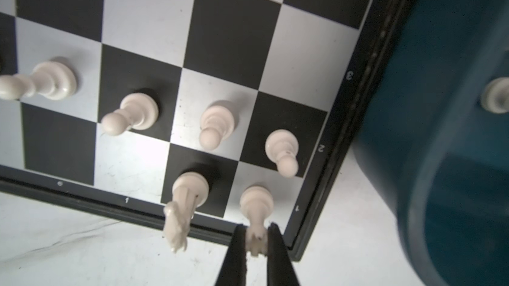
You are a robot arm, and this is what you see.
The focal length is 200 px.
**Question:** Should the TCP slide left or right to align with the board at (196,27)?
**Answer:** Left for the board at (196,27).

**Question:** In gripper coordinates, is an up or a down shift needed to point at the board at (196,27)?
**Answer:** Go up.

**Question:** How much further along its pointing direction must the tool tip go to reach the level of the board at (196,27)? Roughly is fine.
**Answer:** Approximately 0.03 m.

